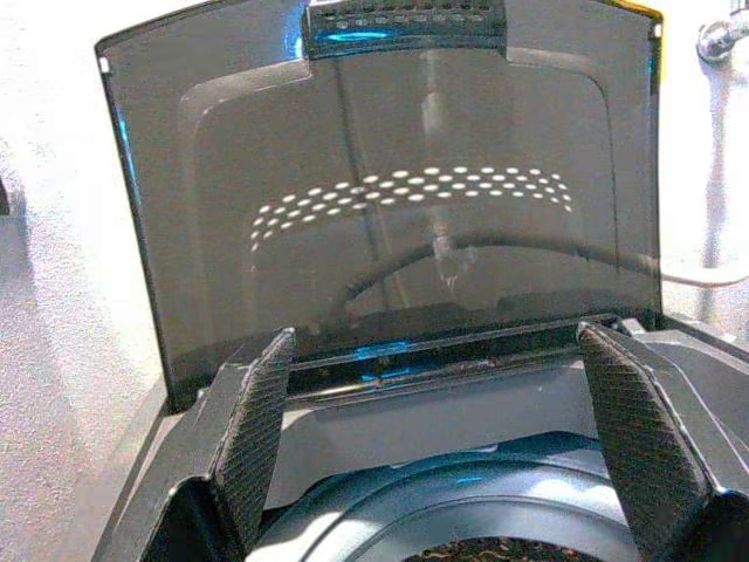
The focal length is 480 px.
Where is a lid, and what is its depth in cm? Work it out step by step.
Position in the image: (365, 175)
Endpoints: (133, 211), (655, 123)
Apparent size = sqrt((655 - 133)^2 + (211 - 123)^2) = 529 px
Actual size: about 43.4 cm
Depth = focal length * actual size / apparent size = 480 * 43.4 / 529 = 39.4 cm
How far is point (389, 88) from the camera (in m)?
0.366
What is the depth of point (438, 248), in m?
0.403
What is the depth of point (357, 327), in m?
0.409
